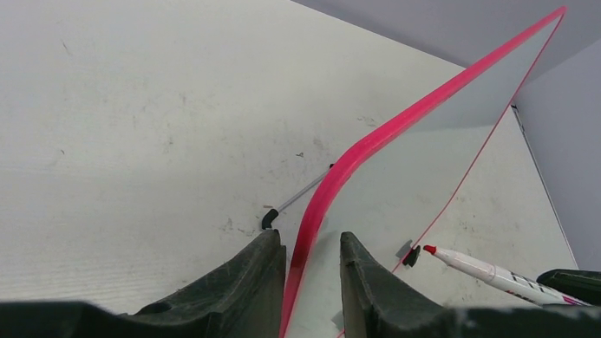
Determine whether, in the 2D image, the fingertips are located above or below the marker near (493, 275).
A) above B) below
A) above
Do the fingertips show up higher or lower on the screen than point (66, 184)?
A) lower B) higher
A) lower
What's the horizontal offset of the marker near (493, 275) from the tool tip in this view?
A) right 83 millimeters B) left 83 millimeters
A) right 83 millimeters
